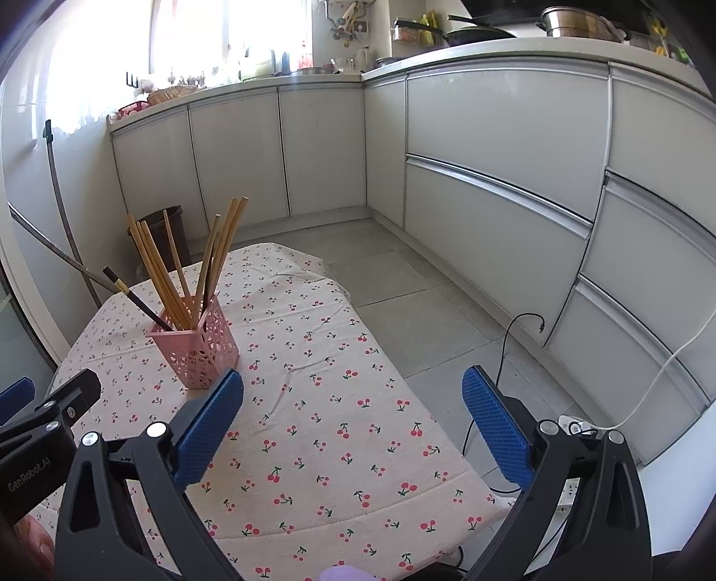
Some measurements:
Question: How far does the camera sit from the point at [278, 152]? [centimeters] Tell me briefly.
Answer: Estimated at 109.5 centimetres.

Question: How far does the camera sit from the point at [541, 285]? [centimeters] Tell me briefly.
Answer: Estimated at 53.2 centimetres.

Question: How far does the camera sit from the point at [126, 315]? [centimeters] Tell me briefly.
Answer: Estimated at 42.3 centimetres.

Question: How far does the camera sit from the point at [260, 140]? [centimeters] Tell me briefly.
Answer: Estimated at 103.2 centimetres.

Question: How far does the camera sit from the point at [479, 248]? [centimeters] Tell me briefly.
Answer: Estimated at 71.6 centimetres.

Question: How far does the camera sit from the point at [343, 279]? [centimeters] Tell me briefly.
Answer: Estimated at 99.4 centimetres.

